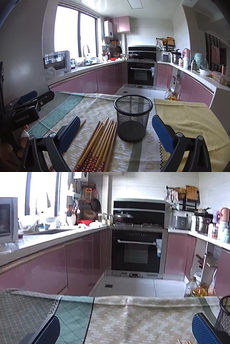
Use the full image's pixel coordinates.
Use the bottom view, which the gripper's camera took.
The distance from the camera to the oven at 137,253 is 248 cm.
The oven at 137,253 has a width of 77 cm.
